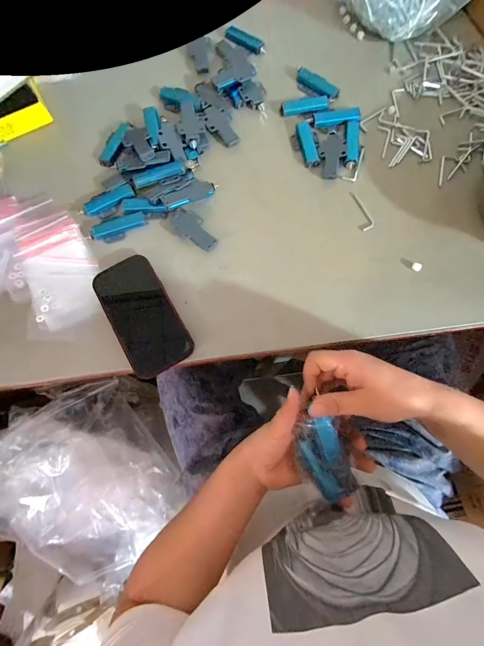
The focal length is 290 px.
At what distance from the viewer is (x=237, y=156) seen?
460 millimetres

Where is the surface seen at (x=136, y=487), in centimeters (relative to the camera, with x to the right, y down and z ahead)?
(-23.2, 36.1, 64.0)

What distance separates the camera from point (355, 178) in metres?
0.45

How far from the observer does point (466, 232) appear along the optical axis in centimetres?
41.4

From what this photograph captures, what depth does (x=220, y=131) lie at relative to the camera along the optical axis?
46.5 cm

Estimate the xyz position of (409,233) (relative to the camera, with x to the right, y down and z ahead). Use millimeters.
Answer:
(242, -128, 420)

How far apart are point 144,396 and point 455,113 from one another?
825 mm

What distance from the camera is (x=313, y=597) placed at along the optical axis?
234 millimetres

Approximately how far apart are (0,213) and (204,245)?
319mm

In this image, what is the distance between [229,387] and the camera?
21.74 inches

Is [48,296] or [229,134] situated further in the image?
[229,134]

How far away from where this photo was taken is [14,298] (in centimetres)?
40.6

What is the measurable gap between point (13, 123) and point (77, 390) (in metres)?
0.53

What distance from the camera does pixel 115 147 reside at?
1.503 ft

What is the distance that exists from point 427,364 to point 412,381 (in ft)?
0.98

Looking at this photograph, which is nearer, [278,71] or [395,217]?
[395,217]

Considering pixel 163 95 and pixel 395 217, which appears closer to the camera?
pixel 395 217

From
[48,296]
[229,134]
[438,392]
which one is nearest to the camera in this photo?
[438,392]

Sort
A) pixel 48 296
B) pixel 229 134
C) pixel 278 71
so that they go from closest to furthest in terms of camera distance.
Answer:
pixel 48 296
pixel 229 134
pixel 278 71

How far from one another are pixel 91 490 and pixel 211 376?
366 millimetres

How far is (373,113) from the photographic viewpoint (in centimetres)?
48.6

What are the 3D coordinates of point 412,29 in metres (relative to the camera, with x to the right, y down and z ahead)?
(0.295, -0.509, 0.506)

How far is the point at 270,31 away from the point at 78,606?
1102 mm
